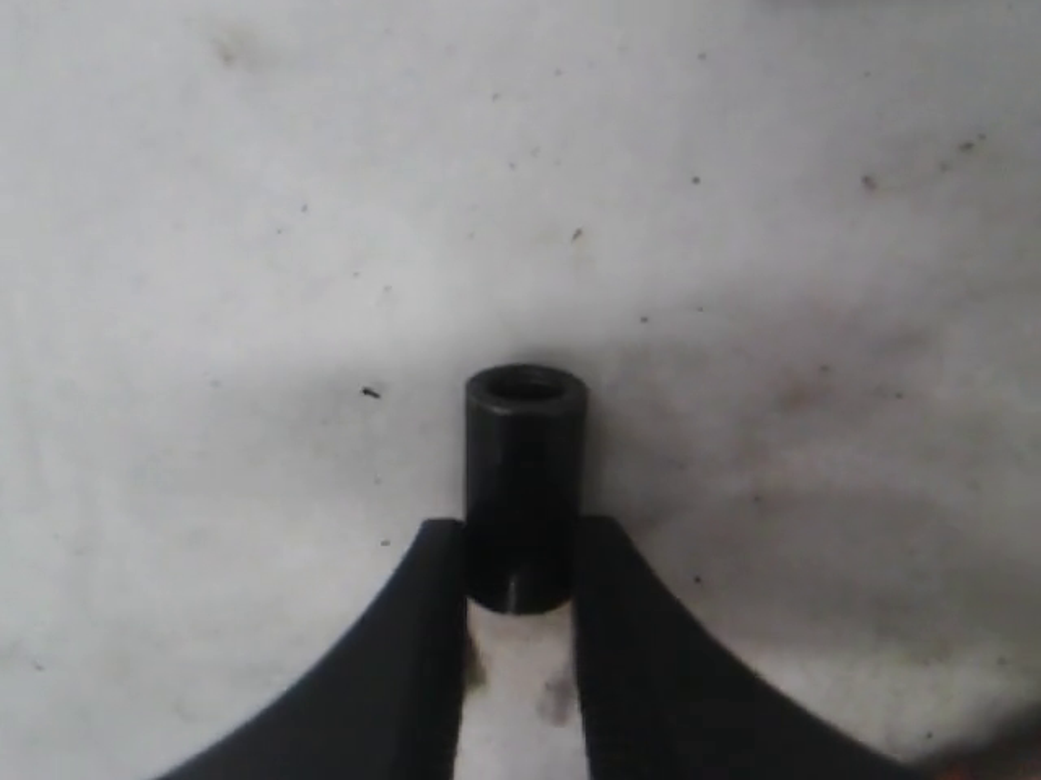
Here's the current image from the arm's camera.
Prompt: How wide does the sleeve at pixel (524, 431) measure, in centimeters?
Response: about 1.7 centimeters

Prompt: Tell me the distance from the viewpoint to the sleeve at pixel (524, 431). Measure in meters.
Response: about 0.107 meters

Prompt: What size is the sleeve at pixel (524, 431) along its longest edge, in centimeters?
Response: about 3.6 centimeters

